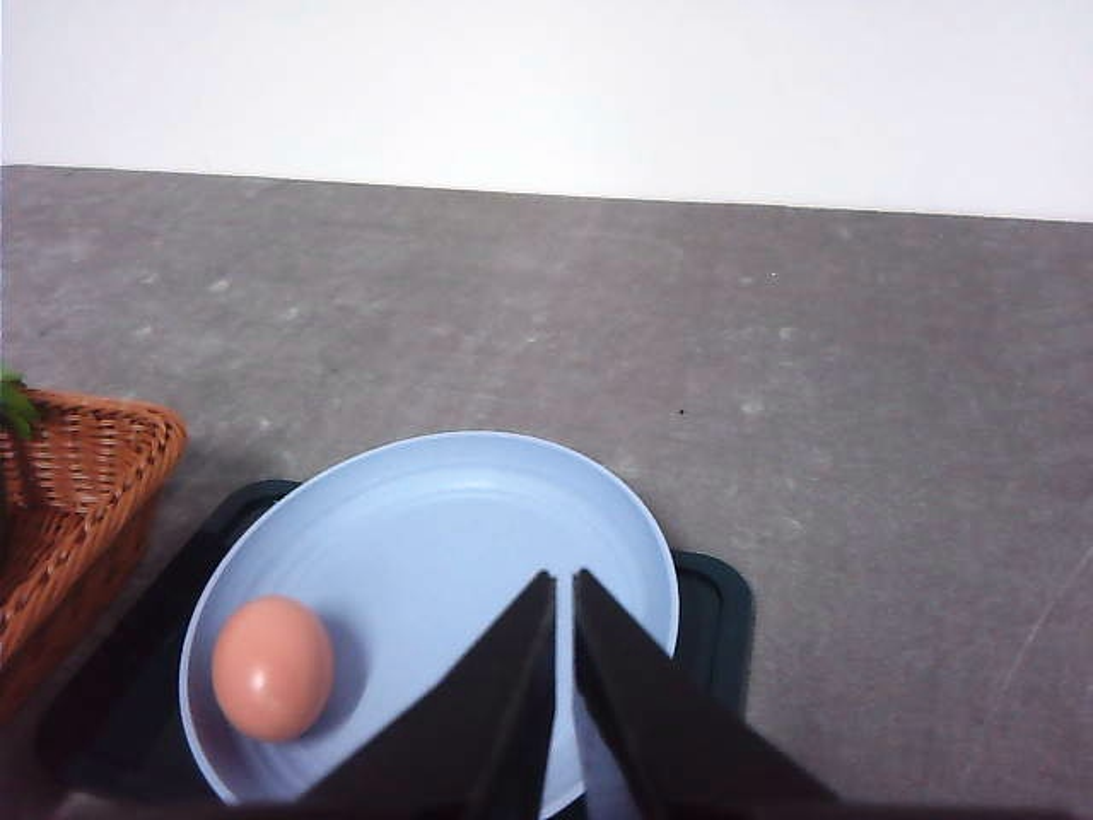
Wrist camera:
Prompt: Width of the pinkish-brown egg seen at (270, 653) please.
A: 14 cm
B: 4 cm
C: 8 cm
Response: B

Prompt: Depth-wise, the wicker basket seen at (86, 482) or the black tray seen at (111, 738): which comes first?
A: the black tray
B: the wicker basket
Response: A

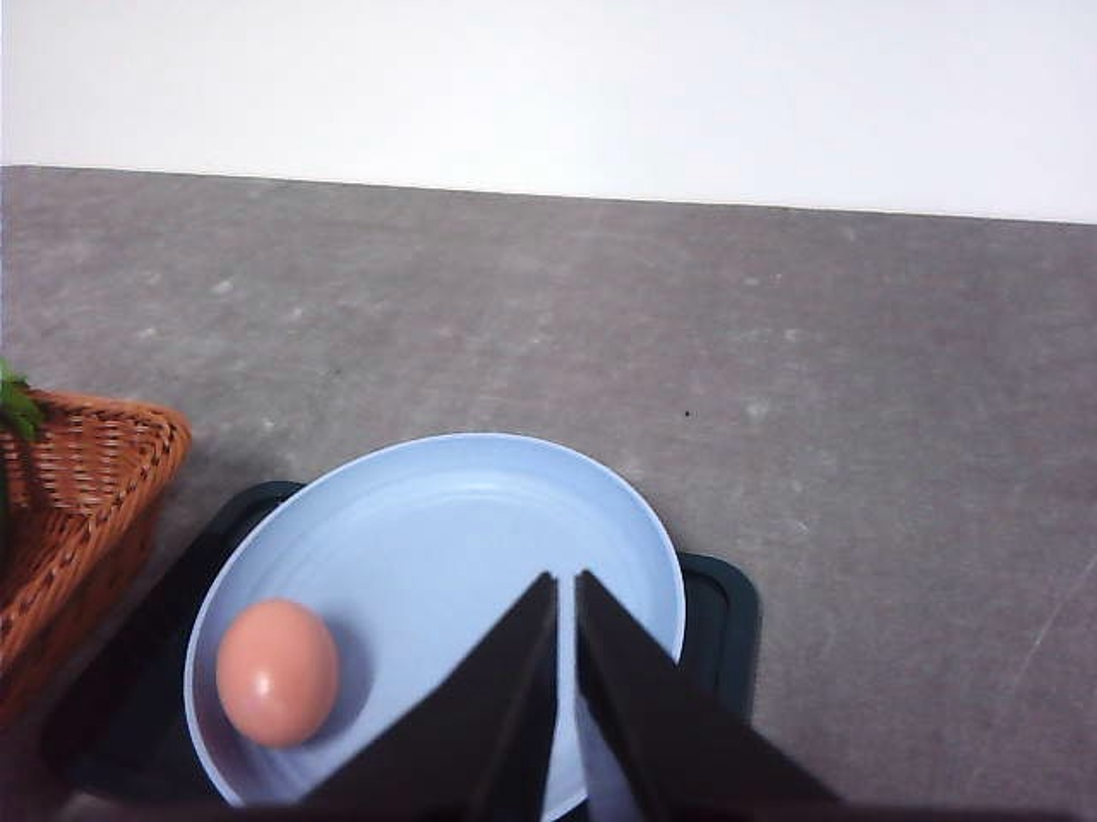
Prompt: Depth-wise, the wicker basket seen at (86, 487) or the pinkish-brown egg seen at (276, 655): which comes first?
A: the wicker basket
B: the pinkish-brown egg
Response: B

